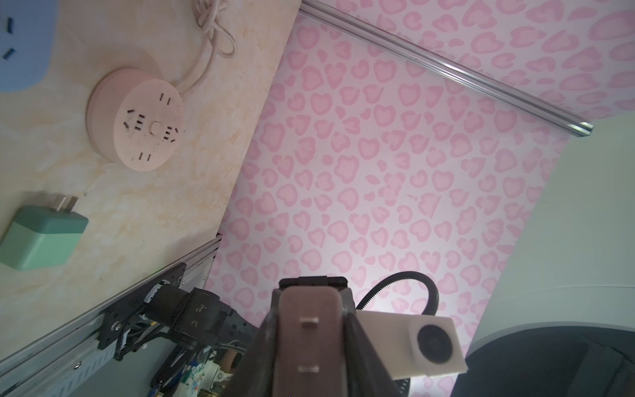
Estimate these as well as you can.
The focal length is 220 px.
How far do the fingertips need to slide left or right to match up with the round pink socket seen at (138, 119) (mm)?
left by 174 mm

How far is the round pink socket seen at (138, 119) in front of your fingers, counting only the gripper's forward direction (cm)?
around 18.1 cm

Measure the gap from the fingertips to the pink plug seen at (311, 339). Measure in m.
around 0.011 m

